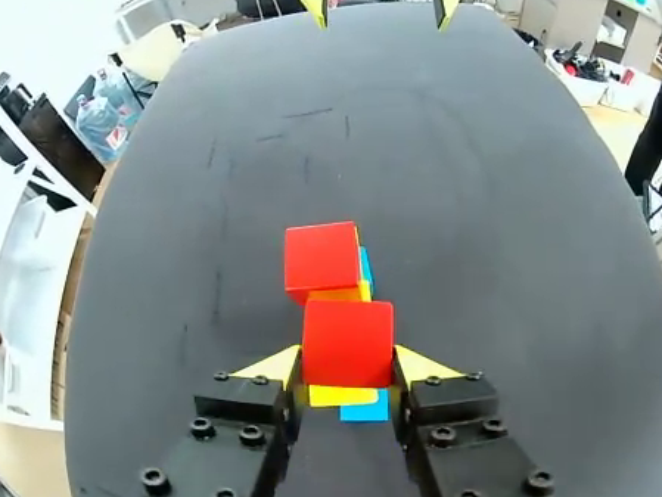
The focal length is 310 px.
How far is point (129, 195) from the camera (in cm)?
32.9
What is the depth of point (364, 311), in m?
0.100
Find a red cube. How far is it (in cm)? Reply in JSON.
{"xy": [347, 341], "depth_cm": 9.5}
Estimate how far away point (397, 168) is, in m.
0.298
